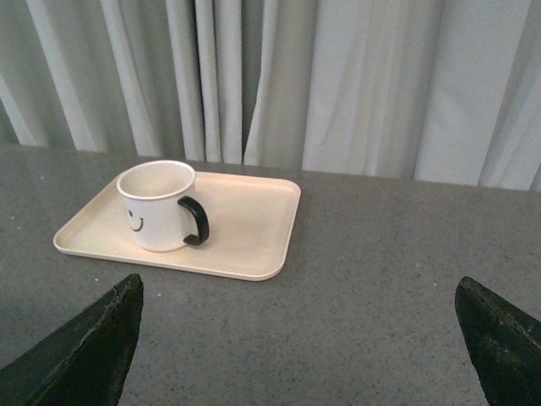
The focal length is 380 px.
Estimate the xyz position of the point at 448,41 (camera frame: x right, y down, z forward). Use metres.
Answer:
(0.244, -0.222, 0.514)

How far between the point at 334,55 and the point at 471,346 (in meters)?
0.52

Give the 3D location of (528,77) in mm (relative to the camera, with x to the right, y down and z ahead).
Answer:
(345, -169, 503)

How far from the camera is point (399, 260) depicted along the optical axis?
1.549 feet

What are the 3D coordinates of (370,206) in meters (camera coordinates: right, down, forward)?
(0.153, 0.005, 0.579)

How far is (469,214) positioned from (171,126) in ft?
1.75

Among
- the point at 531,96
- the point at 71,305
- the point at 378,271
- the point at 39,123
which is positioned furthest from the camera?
the point at 39,123

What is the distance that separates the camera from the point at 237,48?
1.895ft

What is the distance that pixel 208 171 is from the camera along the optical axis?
675mm

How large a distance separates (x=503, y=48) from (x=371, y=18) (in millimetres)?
173

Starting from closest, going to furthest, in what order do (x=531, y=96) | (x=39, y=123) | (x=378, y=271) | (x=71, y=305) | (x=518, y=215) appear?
(x=71, y=305) < (x=378, y=271) < (x=531, y=96) < (x=518, y=215) < (x=39, y=123)

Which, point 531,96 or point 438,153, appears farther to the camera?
point 438,153

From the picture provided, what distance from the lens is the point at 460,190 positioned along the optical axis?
620mm

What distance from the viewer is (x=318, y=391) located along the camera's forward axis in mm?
327

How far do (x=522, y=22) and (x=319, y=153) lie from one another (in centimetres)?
32.4

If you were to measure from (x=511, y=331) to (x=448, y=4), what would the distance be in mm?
544

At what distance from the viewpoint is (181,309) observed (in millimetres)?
406

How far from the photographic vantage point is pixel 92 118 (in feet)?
2.37

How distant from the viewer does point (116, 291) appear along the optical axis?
3.46 inches

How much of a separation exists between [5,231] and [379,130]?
1.889 ft

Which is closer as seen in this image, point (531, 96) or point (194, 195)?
point (194, 195)

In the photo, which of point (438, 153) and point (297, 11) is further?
point (438, 153)

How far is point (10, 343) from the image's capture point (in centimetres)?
36.9
